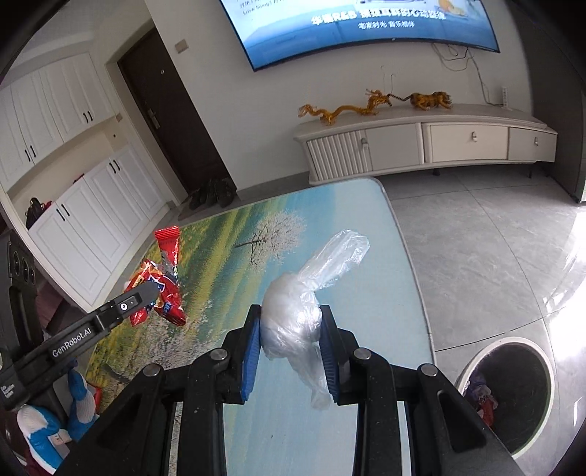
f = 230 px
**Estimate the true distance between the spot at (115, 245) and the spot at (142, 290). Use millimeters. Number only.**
2029

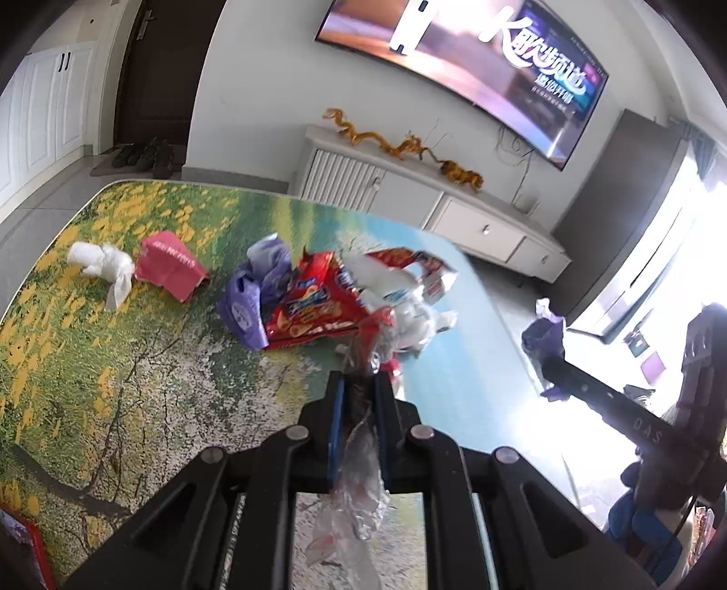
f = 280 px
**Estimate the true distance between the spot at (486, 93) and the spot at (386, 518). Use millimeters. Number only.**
1514

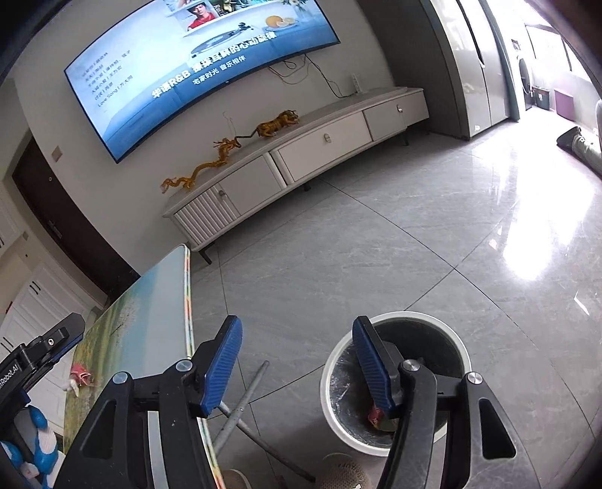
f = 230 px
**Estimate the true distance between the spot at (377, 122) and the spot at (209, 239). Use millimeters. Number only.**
1202

